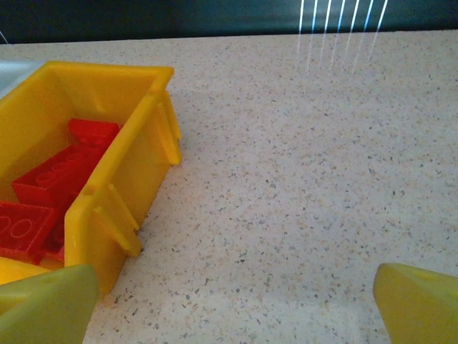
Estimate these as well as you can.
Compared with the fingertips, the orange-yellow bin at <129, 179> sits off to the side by 6.8 cm to the left.
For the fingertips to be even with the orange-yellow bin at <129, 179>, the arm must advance 9.5 cm.
